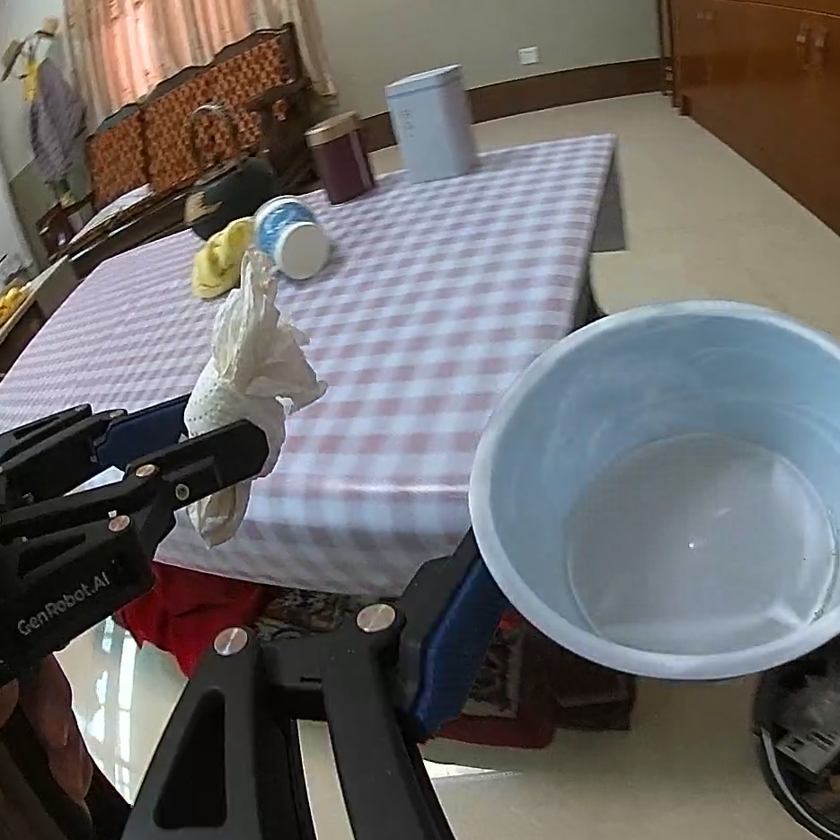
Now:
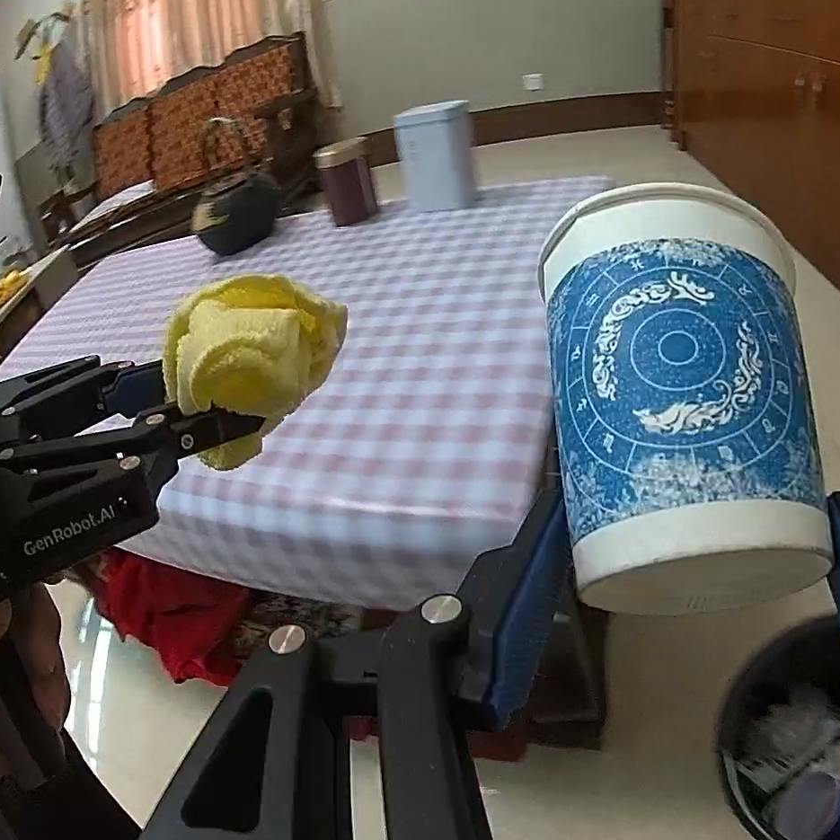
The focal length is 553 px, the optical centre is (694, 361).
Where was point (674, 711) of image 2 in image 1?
[704, 686]
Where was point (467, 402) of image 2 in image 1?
[471, 368]
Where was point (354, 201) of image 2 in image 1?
[349, 177]
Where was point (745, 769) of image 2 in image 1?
[786, 749]
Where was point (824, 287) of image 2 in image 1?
[837, 246]
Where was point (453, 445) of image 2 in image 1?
[456, 415]
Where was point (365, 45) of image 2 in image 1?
[355, 31]
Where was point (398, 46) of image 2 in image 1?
[389, 29]
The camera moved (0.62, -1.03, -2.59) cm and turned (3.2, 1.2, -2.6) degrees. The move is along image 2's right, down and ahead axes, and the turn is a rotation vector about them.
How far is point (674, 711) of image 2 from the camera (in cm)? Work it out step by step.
Match in image 1: (704, 686)
Lens distortion: too large to triangulate
Depth ≈ 55.8 cm
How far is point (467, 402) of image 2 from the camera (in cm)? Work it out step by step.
Match in image 1: (471, 368)
Lens distortion: too large to triangulate
Depth ≈ 31.8 cm
